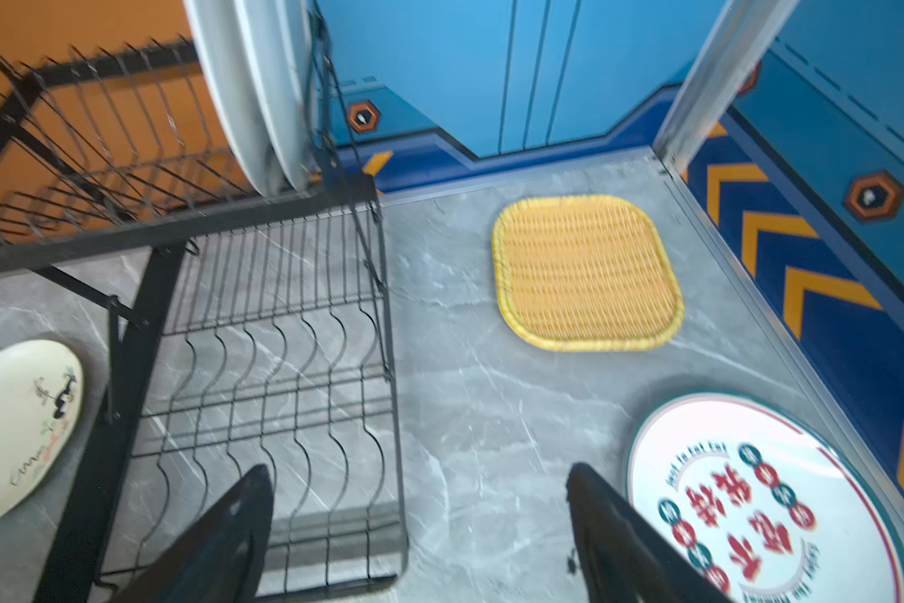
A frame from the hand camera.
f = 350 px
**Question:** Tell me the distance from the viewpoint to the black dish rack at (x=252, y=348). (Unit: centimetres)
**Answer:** 43 centimetres or so.

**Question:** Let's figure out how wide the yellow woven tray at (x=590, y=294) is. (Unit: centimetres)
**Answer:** It measures about 20 centimetres.

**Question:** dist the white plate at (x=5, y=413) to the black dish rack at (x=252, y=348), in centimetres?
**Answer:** 30 centimetres

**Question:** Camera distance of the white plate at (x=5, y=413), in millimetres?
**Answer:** 419 millimetres from the camera.

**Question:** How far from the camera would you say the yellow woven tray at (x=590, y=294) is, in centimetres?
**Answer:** 42 centimetres or so.

